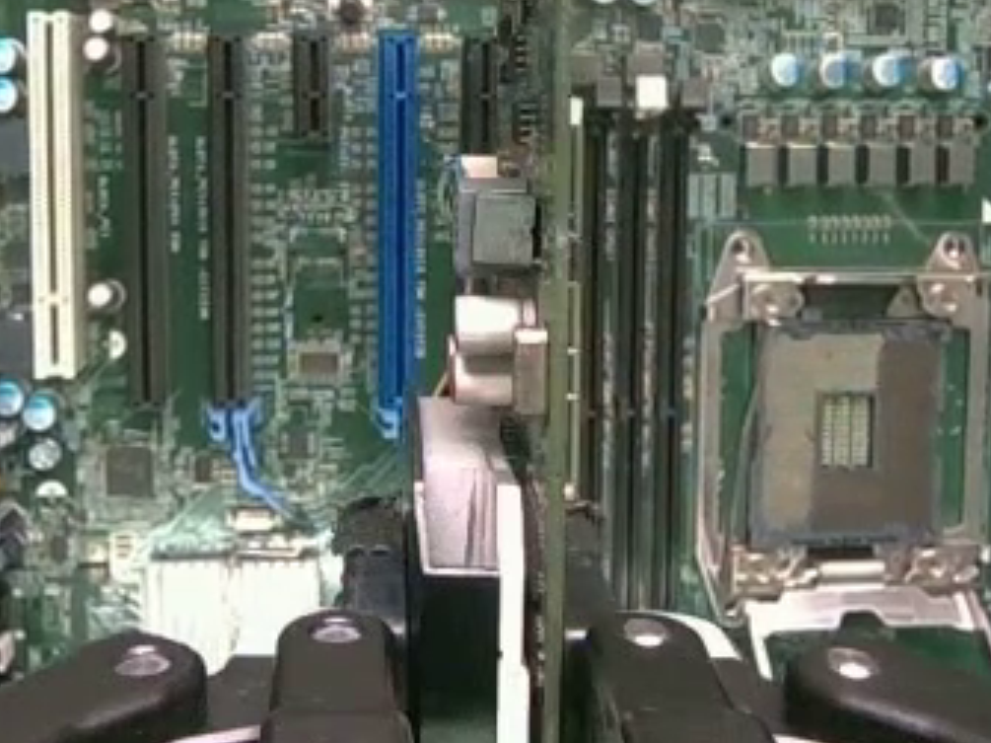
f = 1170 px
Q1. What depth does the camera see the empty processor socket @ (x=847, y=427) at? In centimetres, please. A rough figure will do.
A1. about 30 centimeters

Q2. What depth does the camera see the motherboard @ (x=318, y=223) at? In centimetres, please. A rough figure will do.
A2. about 29 centimeters

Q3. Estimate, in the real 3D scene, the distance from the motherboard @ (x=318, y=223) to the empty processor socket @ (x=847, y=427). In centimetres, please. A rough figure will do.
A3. about 15 centimeters

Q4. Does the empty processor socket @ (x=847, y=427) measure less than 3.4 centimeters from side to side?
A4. nope

